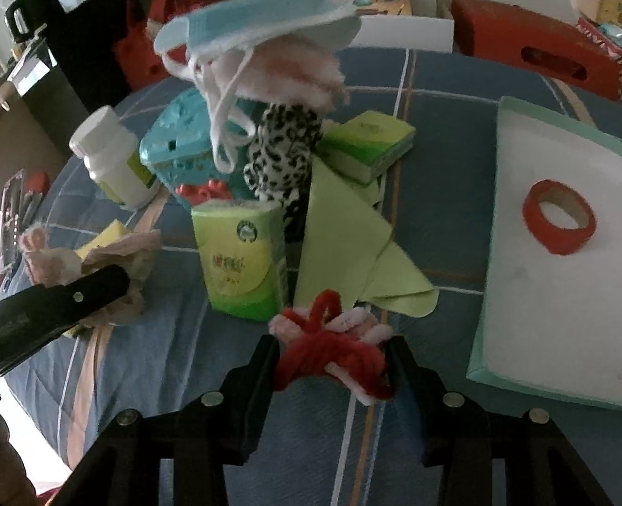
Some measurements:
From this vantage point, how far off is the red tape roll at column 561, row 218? That's 15.8cm.
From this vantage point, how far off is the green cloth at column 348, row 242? That's 16.2cm.
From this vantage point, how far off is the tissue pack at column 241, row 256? That's 14.6cm.
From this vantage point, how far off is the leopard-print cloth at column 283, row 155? That's 14.3cm.
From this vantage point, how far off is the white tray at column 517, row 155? That's 19.3cm.
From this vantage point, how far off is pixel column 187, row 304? That's 18.9cm.
